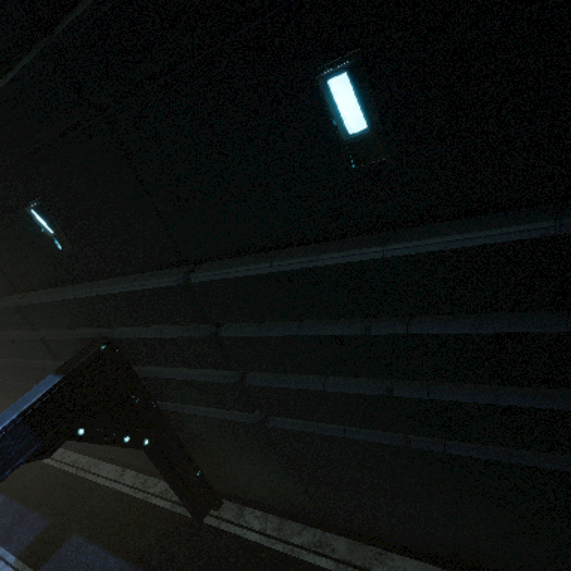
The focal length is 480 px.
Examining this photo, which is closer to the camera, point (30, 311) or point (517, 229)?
point (517, 229)

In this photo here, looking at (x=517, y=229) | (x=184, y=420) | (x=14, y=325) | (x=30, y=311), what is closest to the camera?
(x=517, y=229)

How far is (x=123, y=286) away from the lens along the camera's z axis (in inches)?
314

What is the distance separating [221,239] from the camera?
637cm

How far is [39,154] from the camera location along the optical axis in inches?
293

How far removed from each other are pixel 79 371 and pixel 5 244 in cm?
335

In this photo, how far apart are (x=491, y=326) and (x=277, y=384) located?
3350 mm

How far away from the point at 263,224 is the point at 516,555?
5.96 meters

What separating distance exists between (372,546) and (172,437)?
4.60 meters

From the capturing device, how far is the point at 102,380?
8.78 meters

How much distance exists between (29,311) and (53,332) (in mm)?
685

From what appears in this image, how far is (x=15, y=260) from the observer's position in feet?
32.5

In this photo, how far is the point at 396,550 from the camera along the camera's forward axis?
812 cm

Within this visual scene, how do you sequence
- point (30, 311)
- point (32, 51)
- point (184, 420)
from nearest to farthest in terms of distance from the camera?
1. point (32, 51)
2. point (184, 420)
3. point (30, 311)

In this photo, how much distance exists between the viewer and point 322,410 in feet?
22.5

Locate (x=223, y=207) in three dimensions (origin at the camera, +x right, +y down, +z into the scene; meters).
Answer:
(-0.77, -0.91, 6.05)

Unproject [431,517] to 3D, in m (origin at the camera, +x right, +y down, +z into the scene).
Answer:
(2.31, 3.71, 7.23)

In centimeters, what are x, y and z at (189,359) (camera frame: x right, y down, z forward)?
(-166, 130, 802)

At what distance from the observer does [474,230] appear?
14.7ft

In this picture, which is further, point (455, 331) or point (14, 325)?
point (14, 325)

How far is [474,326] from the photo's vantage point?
488 cm

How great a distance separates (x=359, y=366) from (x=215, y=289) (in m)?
2.22

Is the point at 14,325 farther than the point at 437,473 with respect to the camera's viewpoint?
Yes
